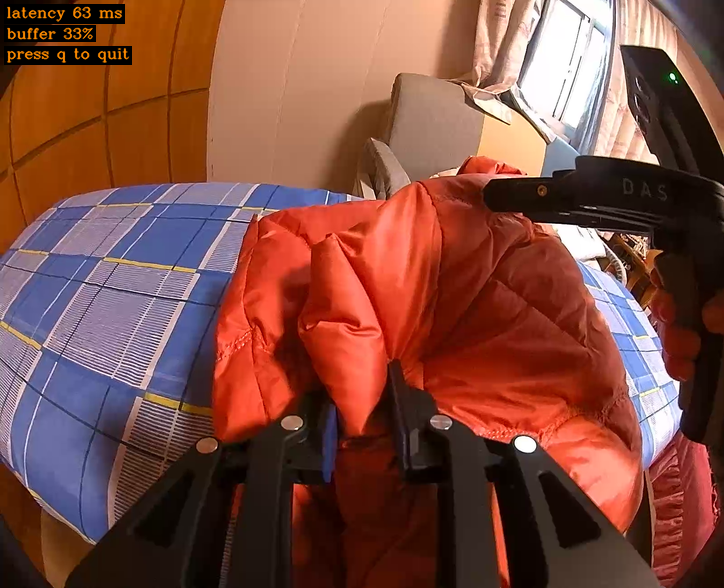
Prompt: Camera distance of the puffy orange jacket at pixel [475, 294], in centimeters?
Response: About 13.3 centimeters

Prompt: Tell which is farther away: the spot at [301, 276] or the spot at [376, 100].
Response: The spot at [376, 100]

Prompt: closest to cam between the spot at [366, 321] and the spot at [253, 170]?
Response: The spot at [366, 321]

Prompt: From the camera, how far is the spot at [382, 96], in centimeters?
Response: About 107.9 centimeters

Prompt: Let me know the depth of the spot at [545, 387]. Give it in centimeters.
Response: About 11.1 centimeters

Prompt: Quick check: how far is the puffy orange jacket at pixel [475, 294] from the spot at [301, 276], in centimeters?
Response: About 8.8 centimeters

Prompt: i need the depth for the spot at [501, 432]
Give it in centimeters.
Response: About 10.1 centimeters

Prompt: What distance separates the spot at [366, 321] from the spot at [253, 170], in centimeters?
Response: About 154.1 centimeters

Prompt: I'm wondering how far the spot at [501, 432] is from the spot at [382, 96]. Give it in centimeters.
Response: About 144.4 centimeters

